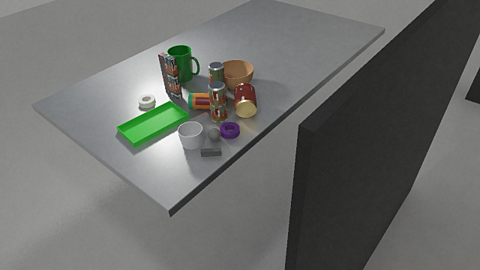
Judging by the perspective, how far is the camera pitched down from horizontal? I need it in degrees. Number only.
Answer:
41
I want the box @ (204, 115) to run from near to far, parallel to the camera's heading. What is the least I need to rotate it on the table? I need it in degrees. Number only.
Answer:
55
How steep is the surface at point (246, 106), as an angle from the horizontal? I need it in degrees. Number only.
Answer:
90
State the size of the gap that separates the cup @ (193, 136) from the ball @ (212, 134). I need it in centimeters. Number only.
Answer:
1.5
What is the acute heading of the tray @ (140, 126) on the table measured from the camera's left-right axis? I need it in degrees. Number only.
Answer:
42
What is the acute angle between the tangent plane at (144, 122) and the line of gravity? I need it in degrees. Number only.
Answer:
89
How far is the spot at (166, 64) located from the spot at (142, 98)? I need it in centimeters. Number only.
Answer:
15.5
